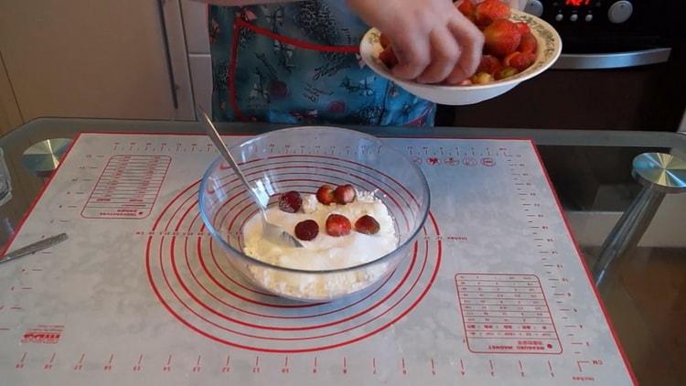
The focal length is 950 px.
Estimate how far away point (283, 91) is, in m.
1.269
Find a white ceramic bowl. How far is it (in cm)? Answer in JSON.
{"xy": [476, 90], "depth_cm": 99.0}
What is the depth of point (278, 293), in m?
0.924
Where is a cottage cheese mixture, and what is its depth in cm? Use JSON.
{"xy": [322, 249], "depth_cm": 95.6}
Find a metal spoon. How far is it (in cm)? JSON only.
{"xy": [267, 227], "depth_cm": 98.7}
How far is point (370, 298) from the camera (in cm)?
94.7
